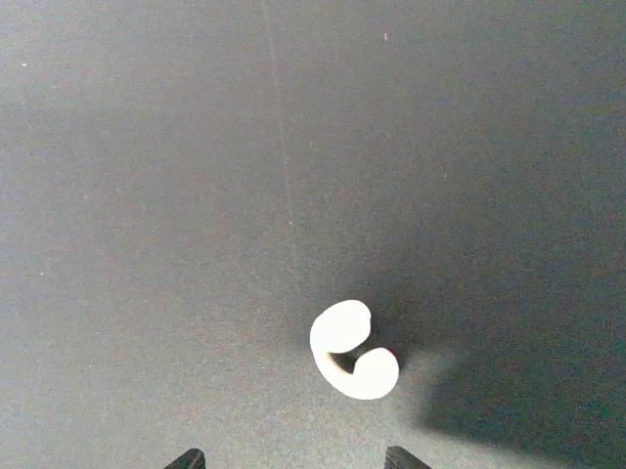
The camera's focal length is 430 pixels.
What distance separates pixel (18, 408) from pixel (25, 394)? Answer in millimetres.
Roughly 11 mm in a straight line.

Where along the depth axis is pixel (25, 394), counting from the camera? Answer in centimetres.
It's roughly 21.7 cm from the lens.

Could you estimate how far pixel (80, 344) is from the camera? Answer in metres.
The camera is 0.196 m from pixel (80, 344).

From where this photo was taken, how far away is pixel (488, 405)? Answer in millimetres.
112 mm from the camera.

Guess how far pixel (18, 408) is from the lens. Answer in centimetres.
Close to 21.9 cm.

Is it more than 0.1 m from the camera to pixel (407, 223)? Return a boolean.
true

